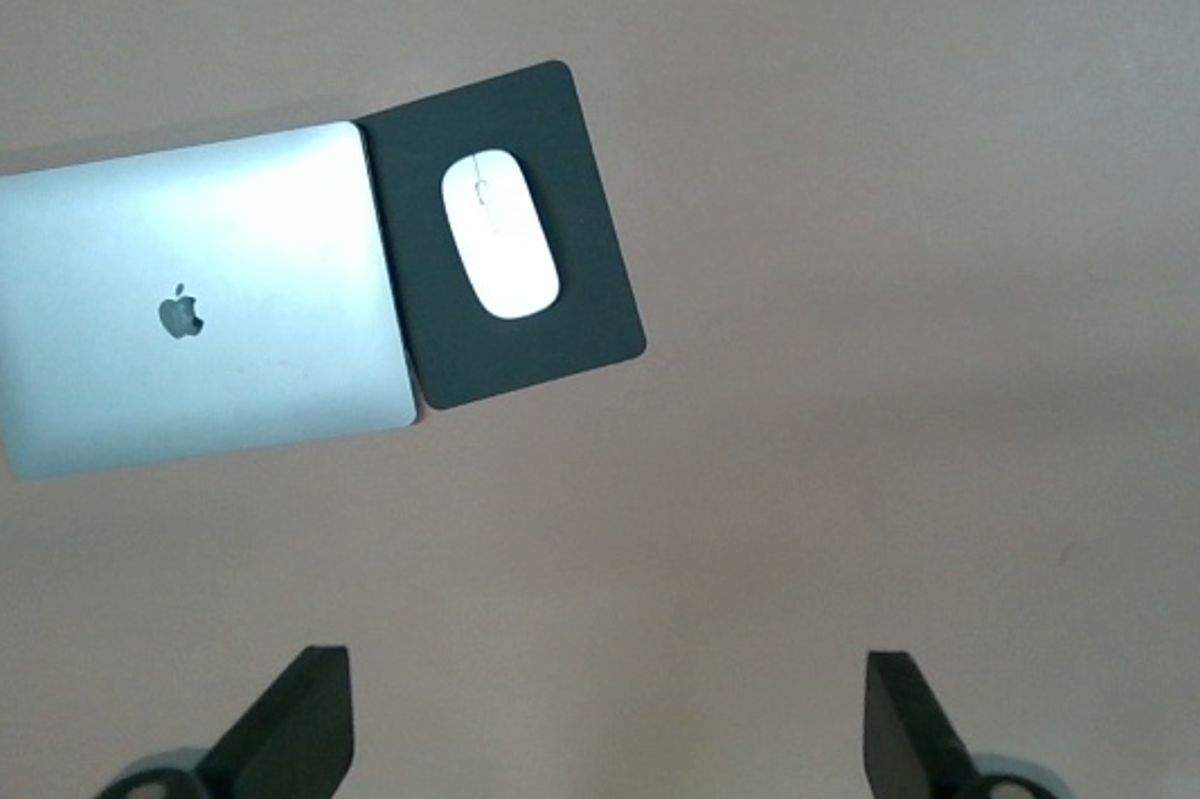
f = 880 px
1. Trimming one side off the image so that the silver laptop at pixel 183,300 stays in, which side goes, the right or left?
right
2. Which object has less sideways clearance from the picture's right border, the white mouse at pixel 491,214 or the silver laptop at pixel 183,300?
the white mouse
